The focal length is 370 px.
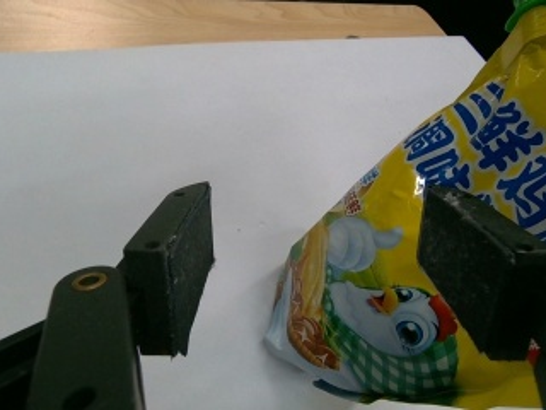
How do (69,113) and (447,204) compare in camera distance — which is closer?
(447,204)

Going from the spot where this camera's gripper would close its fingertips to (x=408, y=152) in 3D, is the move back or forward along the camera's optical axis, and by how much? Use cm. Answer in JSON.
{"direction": "forward", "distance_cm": 4.8}

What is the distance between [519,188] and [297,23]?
36.9 cm

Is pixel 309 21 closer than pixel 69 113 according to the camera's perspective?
No

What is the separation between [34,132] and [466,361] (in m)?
0.238

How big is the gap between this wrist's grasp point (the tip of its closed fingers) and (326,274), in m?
0.065

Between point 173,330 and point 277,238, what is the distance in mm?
170

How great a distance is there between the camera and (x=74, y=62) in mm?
246

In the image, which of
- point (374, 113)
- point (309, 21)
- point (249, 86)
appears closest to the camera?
point (249, 86)

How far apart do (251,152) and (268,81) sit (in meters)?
0.085

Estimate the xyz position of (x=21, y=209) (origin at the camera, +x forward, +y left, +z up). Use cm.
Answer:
(18.8, 12.7, -0.2)

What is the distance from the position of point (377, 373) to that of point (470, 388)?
36 millimetres

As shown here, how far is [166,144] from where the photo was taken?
0.799 feet

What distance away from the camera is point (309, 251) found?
186mm

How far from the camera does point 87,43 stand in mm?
281

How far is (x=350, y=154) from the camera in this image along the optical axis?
319 millimetres

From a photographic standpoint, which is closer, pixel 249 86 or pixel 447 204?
pixel 447 204

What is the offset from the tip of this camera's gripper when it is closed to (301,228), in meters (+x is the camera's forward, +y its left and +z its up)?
(0.146, -0.008, -0.014)

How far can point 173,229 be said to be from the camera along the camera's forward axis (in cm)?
8.1

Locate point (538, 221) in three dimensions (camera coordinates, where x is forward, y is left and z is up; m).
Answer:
(0.117, -0.086, -0.005)

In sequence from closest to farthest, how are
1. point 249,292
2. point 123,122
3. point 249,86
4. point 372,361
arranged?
1. point 372,361
2. point 249,292
3. point 123,122
4. point 249,86

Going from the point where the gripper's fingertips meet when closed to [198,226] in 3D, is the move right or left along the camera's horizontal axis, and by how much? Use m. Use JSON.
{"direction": "left", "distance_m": 0.031}

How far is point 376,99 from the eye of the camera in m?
0.380

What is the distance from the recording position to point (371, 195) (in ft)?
0.536

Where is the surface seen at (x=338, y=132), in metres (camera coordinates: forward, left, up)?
(0.328, -0.058, 0.064)

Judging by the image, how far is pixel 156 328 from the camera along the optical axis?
7.6cm

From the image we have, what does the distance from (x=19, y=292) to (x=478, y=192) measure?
200mm
